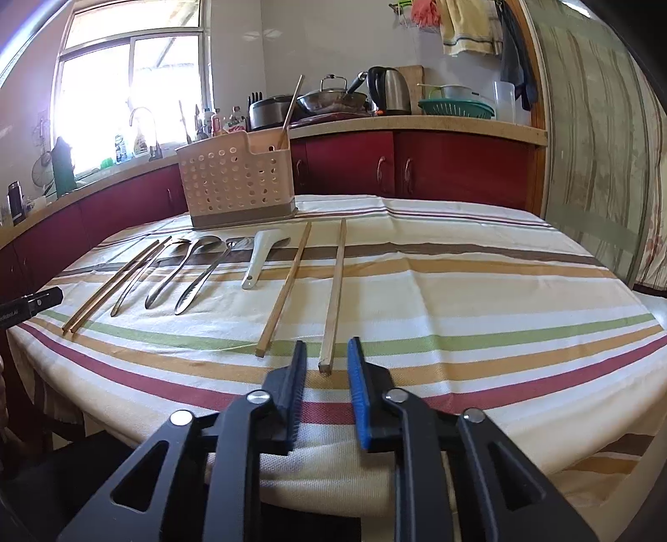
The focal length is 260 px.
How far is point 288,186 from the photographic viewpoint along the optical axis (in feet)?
1.182

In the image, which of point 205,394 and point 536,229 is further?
point 536,229

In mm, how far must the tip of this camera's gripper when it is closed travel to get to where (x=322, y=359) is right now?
3

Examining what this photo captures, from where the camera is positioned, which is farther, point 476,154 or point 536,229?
point 476,154

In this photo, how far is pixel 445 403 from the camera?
10.1 centimetres

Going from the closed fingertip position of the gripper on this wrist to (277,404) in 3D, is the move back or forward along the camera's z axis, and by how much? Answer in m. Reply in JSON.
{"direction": "back", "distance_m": 0.051}

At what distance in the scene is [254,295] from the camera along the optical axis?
196 mm

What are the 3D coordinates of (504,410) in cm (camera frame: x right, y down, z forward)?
(8.5, 6.0, 8.9)

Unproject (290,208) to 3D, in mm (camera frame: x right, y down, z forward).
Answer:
(-54, -117, 376)

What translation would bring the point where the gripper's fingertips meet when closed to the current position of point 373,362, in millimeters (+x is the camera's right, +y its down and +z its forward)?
(24, 4, 0)

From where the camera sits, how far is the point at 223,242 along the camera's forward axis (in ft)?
1.031

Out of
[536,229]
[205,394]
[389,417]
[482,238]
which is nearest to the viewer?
[389,417]

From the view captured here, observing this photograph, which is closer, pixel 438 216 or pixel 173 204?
pixel 438 216

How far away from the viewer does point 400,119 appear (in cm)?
55.7

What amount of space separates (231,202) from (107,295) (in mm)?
230

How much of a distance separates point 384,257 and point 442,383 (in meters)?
0.144

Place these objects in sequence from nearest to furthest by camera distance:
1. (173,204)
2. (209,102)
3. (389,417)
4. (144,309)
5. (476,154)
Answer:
(389,417)
(144,309)
(476,154)
(173,204)
(209,102)

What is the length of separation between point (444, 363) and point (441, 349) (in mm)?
10

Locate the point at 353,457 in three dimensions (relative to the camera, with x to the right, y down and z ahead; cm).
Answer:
(1.1, 6.8, 8.5)

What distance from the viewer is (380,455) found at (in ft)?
0.273

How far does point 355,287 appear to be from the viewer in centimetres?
19.5

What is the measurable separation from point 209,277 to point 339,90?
1022mm

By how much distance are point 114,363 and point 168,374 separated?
0.057 metres

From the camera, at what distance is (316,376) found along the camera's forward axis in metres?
0.125

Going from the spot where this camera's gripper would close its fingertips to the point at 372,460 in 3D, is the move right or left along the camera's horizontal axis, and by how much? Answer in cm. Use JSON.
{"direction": "right", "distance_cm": 1.7}

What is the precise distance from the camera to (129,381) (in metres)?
0.118

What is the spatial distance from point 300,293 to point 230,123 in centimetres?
146.6
